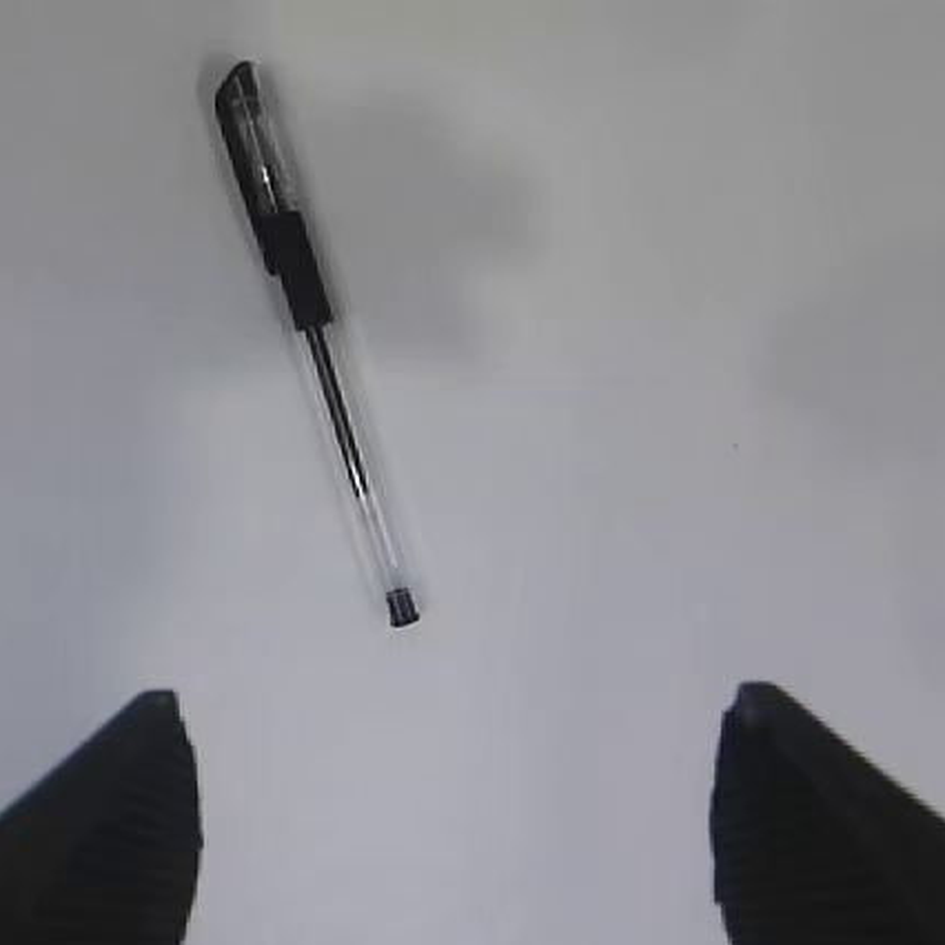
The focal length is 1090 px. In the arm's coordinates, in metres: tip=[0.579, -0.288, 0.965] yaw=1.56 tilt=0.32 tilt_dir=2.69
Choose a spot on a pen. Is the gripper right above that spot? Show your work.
Pen: at (311, 336)
Spot straight below the gripper: (346, 497)
Gap right in the image ≈ -0.008 m
Gap up in the image ≈ 0.043 m
Image right, in the arm's axes = (cos(yaw), sin(yaw)) = (cos(1.56), sin(1.56)) = (0.011, 1.000)
Image up, in the arm's axes = (-sin(yaw), cos(yaw)) = (-1.000, 0.011)
Move = gap right · image right + gap up · image up = -0.008 · (0.011, 1.000) + 0.043 · (-1.000, 0.011) = (-0.043, -0.008) m
New position = tip + move = (0.579, -0.288) + (-0.043, -0.008) = (0.536, -0.296) m
Distance to move = √((-0.043)² + (-0.008)²) = 0.044 m
Lined up (within 0.02 m)? 0.044 ≥ 0.02, so no
